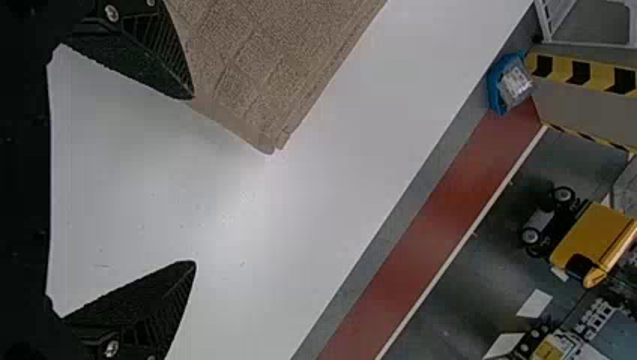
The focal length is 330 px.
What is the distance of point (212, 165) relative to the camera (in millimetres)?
247

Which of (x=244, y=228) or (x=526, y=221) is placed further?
(x=526, y=221)

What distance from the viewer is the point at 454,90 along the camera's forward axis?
369 millimetres

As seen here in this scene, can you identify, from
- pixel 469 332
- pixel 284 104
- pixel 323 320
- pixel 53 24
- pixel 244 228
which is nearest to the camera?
pixel 53 24

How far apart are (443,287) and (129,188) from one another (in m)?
3.083

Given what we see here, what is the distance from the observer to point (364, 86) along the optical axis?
29.4 centimetres

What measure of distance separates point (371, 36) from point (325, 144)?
0.100 metres

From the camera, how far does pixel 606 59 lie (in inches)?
64.39

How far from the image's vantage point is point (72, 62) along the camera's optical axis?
17.4cm

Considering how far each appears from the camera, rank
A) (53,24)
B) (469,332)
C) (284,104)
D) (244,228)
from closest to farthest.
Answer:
(53,24) < (284,104) < (244,228) < (469,332)

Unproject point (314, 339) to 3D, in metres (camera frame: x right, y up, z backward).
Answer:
(-0.054, -1.008, -2.028)

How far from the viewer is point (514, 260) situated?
3.847 metres

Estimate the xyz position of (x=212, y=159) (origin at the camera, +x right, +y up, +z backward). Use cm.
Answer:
(-8.3, 1.4, -24.5)

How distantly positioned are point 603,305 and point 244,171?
13.209 m

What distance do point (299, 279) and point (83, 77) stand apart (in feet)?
0.893

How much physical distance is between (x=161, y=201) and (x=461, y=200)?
7.729 feet

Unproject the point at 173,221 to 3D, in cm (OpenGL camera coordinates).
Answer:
(-11.4, -3.3, -24.8)

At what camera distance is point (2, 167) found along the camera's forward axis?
93mm

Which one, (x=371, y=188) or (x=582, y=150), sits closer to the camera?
(x=371, y=188)

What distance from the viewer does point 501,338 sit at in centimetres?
538.4

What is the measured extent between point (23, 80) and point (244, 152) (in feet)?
0.540

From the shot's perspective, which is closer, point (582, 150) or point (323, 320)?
point (323, 320)

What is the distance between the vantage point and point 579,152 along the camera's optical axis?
3391mm
